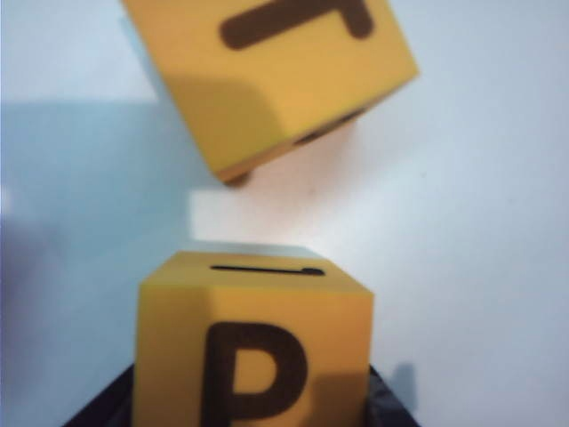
Input: How far away from the viewer does the spot at (78, 326) sit? Roughly is fine. Spell it out.
Output: thirteen centimetres
Input: What's the camera's distance to the spot at (460, 102)? Roughly is fine. Spell it out.
Output: fourteen centimetres
Input: Please report the distance between the lens and the spot at (20, 163). Roughly is fine. Spell it out.
Output: twelve centimetres
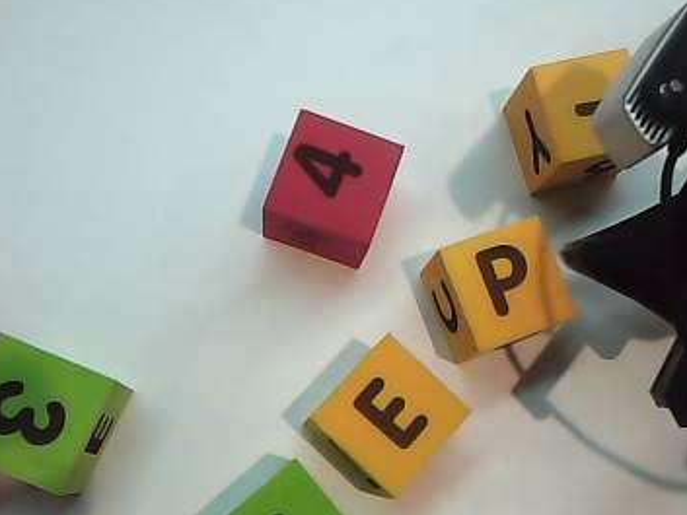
Input: How far away from the viewer does the spot at (497, 203) sit? Roughly is fine. Spell it out.
Output: forty-five centimetres
Input: What's the camera's distance to the spot at (549, 0)? Roughly is fine. Spell it out.
Output: forty-eight centimetres
Input: Please report the distance between the lens and the spot at (619, 189). Roughly is fine. Spell it out.
Output: forty-six centimetres
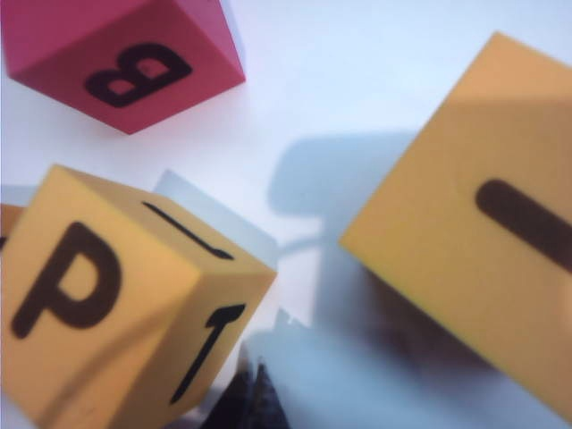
Input: How far away from the viewer does the spot at (540, 89) sit? Roughly is fine. Spell it out.
Output: seven centimetres
Input: What's the camera's distance to the spot at (87, 156)? Roughly is fine. Spell it out.
Output: sixteen centimetres
Input: Please report the distance between the lens and the spot at (491, 245). Roughly is fine. Spell it out.
Output: seven centimetres
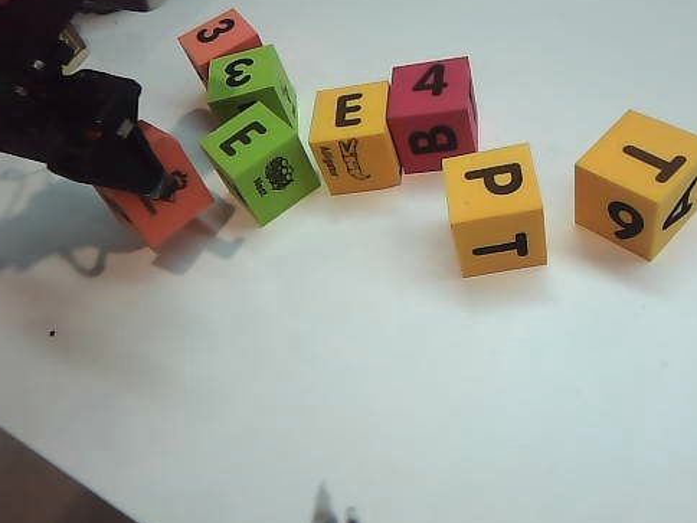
Input: How far away from the viewer does the spot at (373, 28) sit? Roughly is fine. Spell it out.
Output: fifty-six centimetres
Input: What's the camera's distance to the spot at (88, 192)? Roughly is fine. Spell it out.
Output: fifty-three centimetres
Input: Please report the distance between the lens and the spot at (200, 414). Roughly is fine. Spell it out.
Output: thirty-eight centimetres
